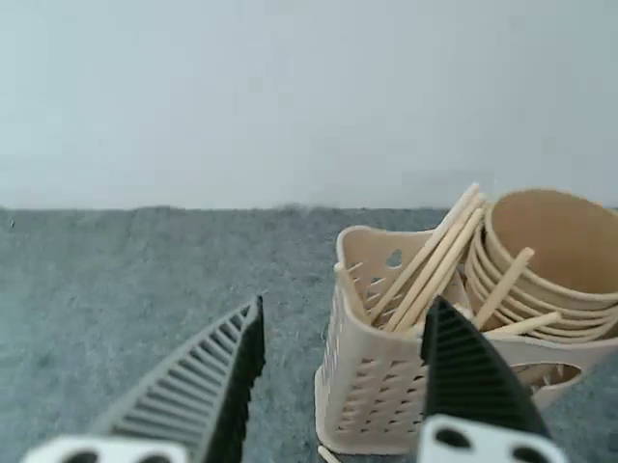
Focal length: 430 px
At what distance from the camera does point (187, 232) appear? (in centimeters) 46.6 cm.
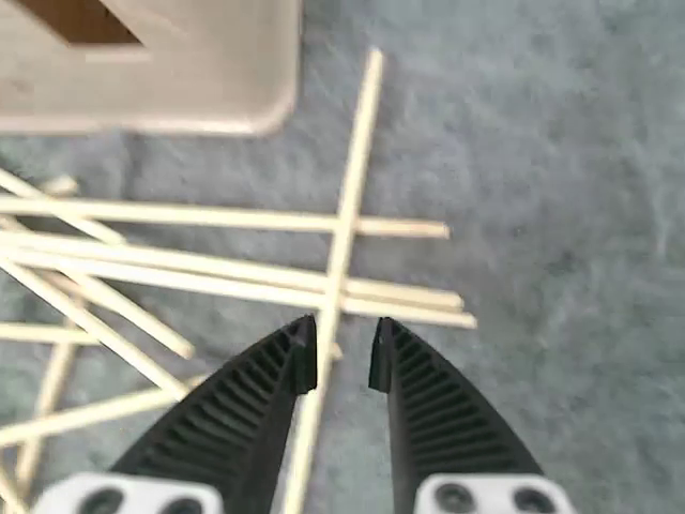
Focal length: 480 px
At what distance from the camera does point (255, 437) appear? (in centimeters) 8.8 cm.
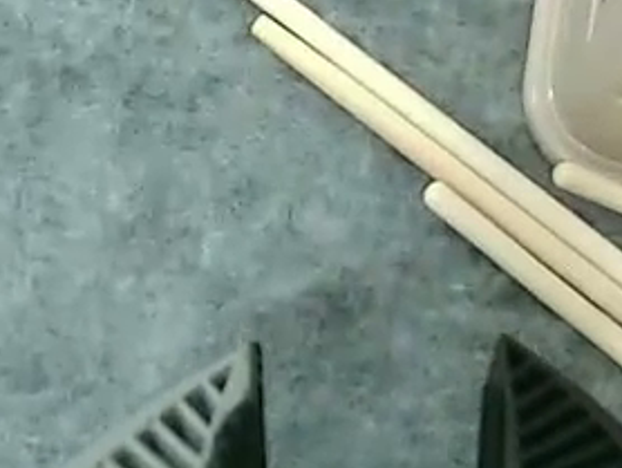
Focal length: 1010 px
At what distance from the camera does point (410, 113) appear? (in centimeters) 18.9 cm.
